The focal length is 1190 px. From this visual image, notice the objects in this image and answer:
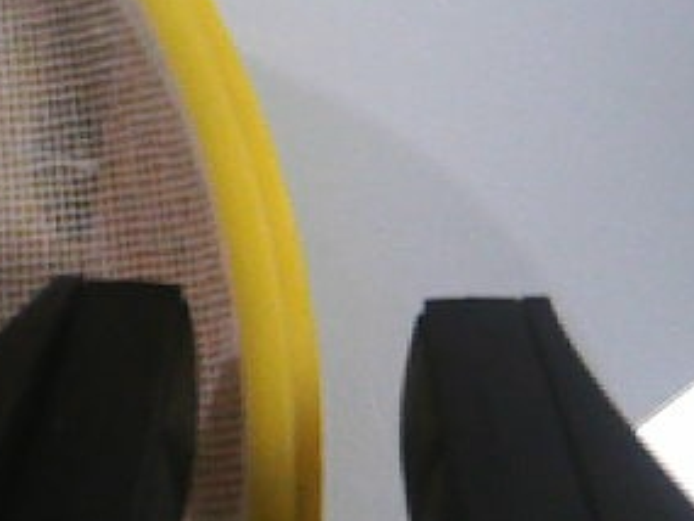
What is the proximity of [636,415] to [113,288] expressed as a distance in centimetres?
16.0

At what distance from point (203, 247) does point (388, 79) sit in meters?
0.10

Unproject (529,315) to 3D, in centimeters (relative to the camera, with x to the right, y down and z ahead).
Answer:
(1.7, 0.5, 11.1)

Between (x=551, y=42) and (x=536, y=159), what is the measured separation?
25 millimetres

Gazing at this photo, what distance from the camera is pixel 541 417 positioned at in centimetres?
9.6

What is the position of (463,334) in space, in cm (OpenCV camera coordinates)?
(1.0, 0.6, 10.9)

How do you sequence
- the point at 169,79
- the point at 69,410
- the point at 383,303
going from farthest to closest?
the point at 383,303
the point at 169,79
the point at 69,410

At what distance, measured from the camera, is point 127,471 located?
0.285ft

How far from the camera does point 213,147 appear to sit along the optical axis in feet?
0.46

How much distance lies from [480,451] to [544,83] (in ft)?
0.55

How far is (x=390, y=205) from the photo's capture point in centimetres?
24.6

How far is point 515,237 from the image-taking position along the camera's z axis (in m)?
0.25

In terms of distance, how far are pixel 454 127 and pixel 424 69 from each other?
0.54 inches

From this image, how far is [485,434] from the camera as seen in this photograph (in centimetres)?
9.4

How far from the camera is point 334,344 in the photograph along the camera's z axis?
0.24 m

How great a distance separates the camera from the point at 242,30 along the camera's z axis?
245 mm

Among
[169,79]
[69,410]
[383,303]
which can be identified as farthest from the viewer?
[383,303]

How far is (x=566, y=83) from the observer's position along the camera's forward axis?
0.25m

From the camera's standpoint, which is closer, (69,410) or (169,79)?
(69,410)

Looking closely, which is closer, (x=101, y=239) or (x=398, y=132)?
(x=101, y=239)

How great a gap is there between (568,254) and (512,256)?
0.038 ft

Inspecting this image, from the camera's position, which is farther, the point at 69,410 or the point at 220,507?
the point at 220,507

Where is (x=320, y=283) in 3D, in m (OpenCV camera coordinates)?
(-0.005, 0.005, 0.244)
